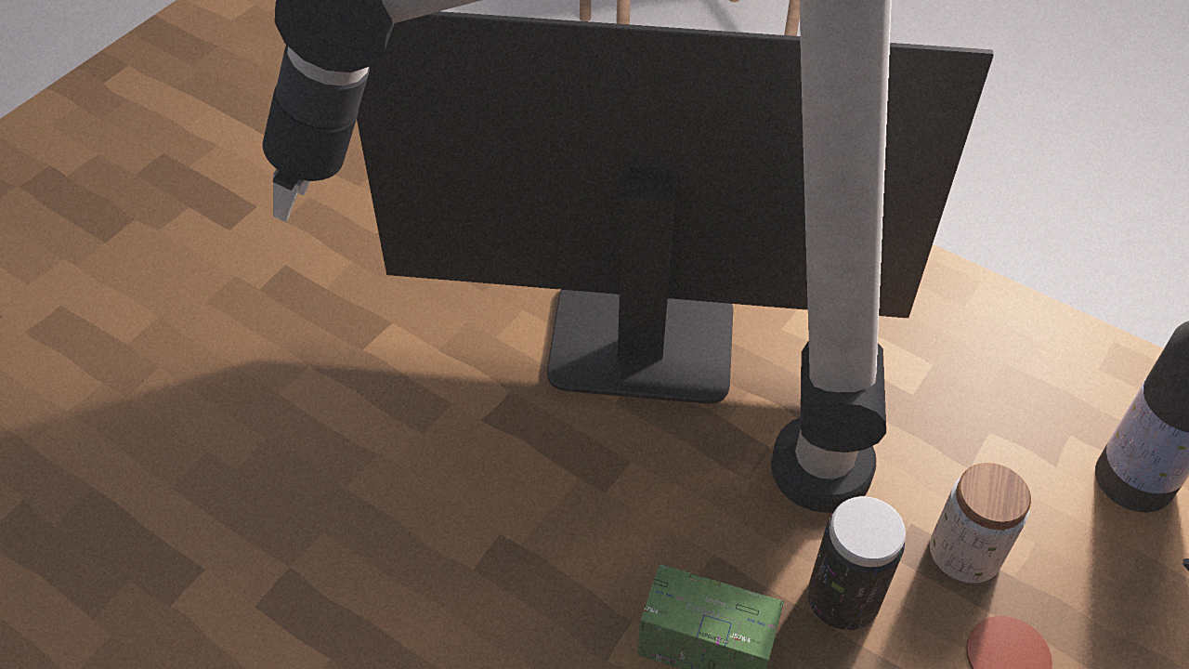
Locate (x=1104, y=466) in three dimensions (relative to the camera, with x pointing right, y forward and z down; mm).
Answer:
(569, 1363, 148)

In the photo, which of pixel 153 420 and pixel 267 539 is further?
pixel 153 420

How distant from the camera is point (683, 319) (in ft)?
4.98

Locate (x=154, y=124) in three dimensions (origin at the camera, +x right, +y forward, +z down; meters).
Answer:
(-0.630, 1.750, -0.300)

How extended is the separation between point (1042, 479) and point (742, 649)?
0.45 meters

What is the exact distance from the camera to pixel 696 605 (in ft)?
3.93

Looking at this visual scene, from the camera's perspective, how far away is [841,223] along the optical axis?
103.6 centimetres

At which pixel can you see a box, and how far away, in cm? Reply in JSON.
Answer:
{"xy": [706, 623], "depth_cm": 118.5}

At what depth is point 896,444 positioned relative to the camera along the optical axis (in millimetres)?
1414

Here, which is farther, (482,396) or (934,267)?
(934,267)

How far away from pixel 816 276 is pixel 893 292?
0.30m

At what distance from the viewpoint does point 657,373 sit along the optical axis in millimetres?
1464

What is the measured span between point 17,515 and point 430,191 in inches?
22.85

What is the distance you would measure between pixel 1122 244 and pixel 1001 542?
1525mm

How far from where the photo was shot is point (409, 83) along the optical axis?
121.6cm

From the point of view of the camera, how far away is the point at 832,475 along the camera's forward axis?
133.7 centimetres

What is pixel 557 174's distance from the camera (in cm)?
129.2

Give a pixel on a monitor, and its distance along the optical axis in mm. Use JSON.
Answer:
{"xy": [636, 179], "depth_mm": 1286}

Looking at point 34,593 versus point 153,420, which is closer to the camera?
point 34,593
